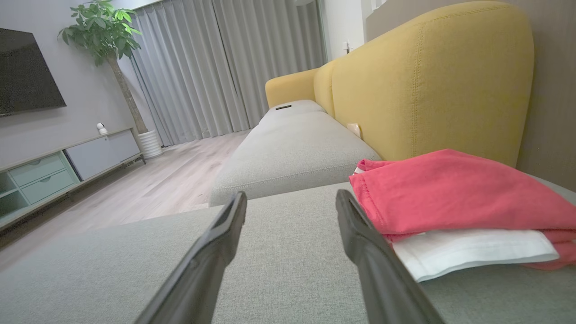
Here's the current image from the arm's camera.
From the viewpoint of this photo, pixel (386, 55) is 60 cm away.
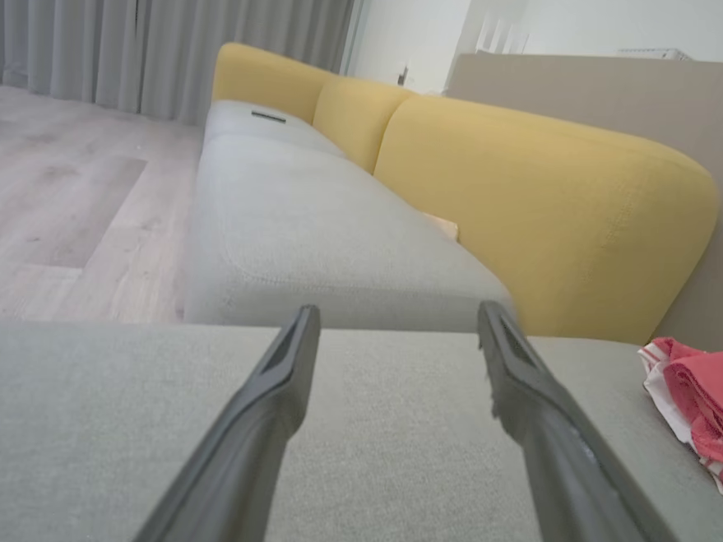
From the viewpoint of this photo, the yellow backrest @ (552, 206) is 77 cm away.
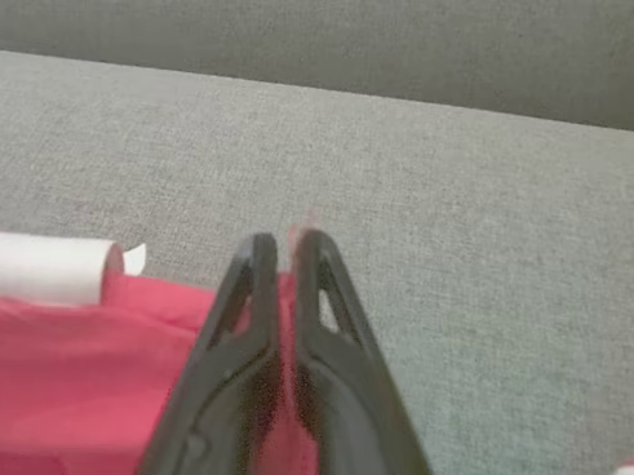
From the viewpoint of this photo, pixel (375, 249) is 21 cm away.
